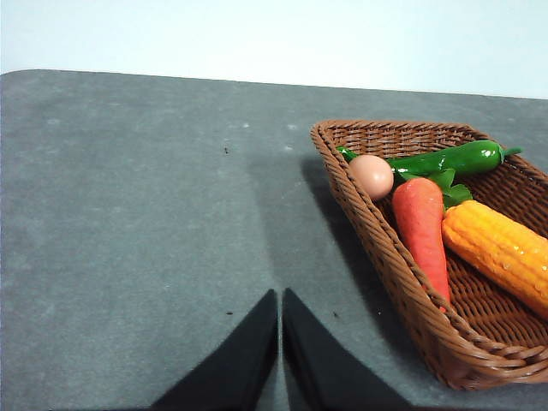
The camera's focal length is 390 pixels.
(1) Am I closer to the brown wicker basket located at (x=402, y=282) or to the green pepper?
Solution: The answer is the brown wicker basket.
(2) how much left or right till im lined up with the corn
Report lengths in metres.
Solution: Probably 0.156 m to the right.
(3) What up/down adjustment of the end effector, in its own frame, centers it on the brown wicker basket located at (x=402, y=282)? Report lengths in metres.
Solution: Go 0.049 m down.
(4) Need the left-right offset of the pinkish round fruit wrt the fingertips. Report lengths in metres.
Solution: 0.083 m to the right, roughly.
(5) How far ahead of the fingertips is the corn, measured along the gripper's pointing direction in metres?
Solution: Something like 0.145 m.
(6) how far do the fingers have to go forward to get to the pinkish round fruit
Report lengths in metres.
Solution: Close to 0.237 m.
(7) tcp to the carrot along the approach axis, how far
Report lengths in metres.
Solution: Around 0.171 m forward.
